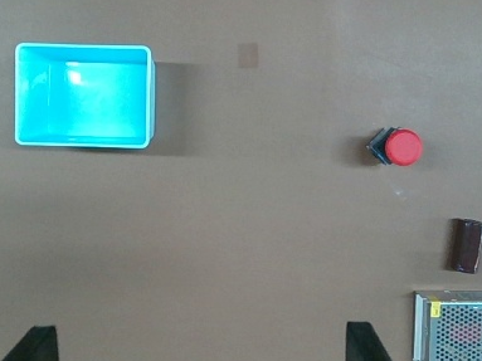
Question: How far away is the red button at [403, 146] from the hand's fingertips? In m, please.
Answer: It's 0.411 m.

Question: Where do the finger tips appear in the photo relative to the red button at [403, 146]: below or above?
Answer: The finger tips appear below the red button at [403, 146] in the photo.

